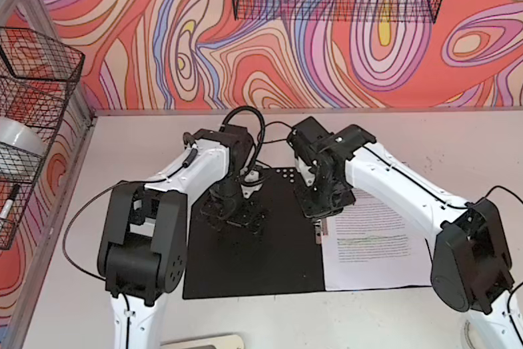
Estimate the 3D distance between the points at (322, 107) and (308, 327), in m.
0.59
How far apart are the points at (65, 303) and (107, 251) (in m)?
0.41
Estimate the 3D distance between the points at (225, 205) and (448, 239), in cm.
43.4
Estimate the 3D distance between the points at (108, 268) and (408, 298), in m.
0.56
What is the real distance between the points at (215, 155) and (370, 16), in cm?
55.4
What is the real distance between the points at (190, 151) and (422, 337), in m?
0.53
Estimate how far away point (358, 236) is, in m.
1.00
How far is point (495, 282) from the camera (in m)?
0.63
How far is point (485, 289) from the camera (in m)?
0.62
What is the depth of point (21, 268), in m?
0.99
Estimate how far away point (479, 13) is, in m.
1.08
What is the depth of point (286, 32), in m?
1.12
